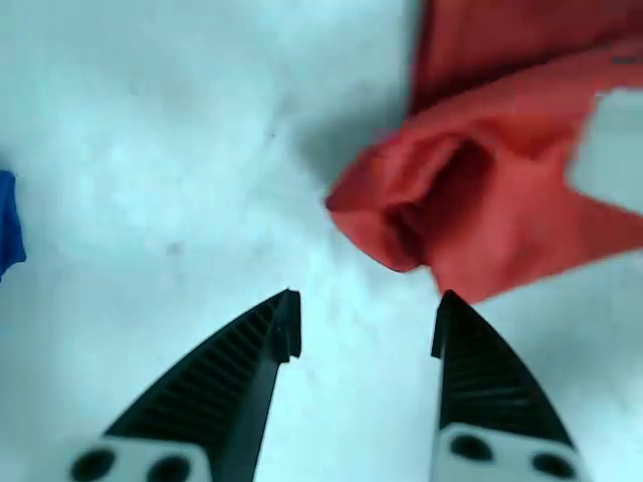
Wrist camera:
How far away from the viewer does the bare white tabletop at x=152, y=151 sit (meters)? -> 0.174
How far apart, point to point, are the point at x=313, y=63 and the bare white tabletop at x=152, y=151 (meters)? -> 0.070
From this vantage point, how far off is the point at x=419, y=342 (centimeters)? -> 21.7
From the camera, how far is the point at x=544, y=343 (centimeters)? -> 21.8
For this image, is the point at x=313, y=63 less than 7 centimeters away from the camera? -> no
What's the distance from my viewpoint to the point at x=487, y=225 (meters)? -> 0.182
